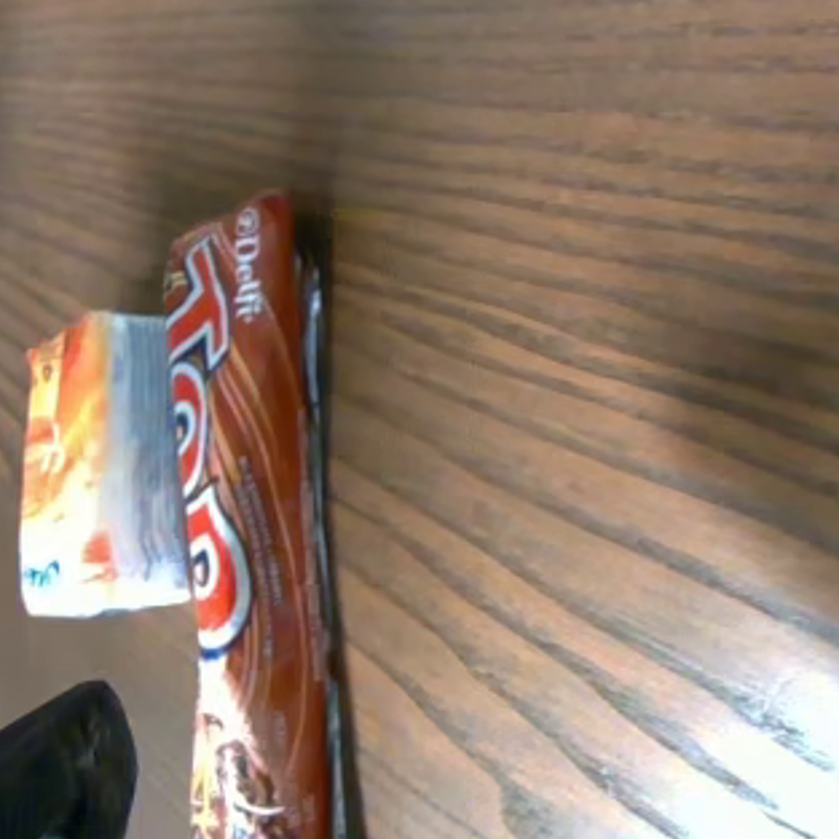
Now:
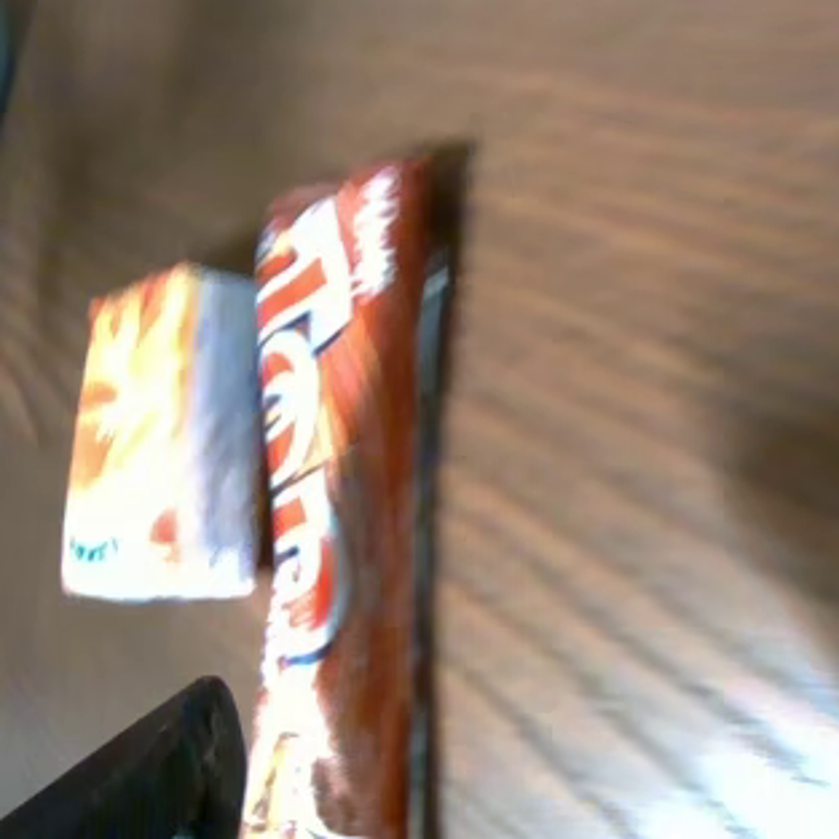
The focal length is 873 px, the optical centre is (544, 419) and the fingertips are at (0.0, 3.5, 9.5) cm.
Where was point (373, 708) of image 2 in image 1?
[285, 691]
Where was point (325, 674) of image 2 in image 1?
[232, 664]
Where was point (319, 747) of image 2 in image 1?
[235, 731]
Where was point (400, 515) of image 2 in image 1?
[299, 515]
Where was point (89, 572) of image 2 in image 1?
[42, 595]
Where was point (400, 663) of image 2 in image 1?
[310, 647]
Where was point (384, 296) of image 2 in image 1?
[258, 320]
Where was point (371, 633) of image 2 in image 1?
[275, 624]
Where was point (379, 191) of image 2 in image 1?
[244, 229]
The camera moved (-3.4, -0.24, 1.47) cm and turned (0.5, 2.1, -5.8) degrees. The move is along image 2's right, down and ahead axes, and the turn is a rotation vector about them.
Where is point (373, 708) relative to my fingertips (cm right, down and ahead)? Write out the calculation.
In image 1: (285, 691)
Lens distortion: small
Corrected for the turn = (285, 691) rotated by (-0.5, -2.1, 5.8) degrees = (222, 673)
Shift in x = 222 - 373 = -151 px
Pixels from centre = 222 - 544 = -322 px
Depth = (focal length * move right - pixels from centre * move ahead) / shift = (873 * (-3.4) - (-322) * 1.47) / (-151) = (-2968.2 - (-473.34)) / (-151) = -2494.86 / (-151) = 16.5 cm
Right of the camera = (x - centre x) * depth / focal length = (373 - 544) * 16.5 / 873 = -3.2 cm
Down from the camera = (y - centre y) * depth / focal length = (708 - 419) * 16.5 / 873 = 5.5 cm
From the fingertips = (right, down, depth) - fingertips = (-3.2, 5.5, 16.5) - (0.0, 3.5, 9.5) = (-3.2, 2.0, 7.0) cm
Is that point where the fingertips would close? no
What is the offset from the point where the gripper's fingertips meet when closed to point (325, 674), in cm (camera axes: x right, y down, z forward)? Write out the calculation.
In image 1: (232, 664)
Lens distortion: small
Corrected for the turn = (232, 664) rotated by (-0.5, -2.1, 5.8) degrees = (171, 641)
Shift in x = 171 - 325 = -154 px
Pixels from centre = 171 - 544 = -373 px
Depth = (focal length * move right - pixels from centre * move ahead) / shift = (873 * (-3.4) - (-373) * 1.47) / (-154) = (-2968.2 - (-548.31)) / (-154) = -2419.89 / (-154) = 15.7 cm
Right of the camera = (x - centre x) * depth / focal length = (325 - 544) * 15.7 / 873 = -3.9 cm
Down from the camera = (y - centre y) * depth / focal length = (674 - 419) * 15.7 / 873 = 4.6 cm
From the fingertips = (right, down, depth) - fingertips = (-3.9, 4.6, 15.7) - (0.0, 3.5, 9.5) = (-3.9, 1.1, 6.2) cm
Is that point where the fingertips would close? no
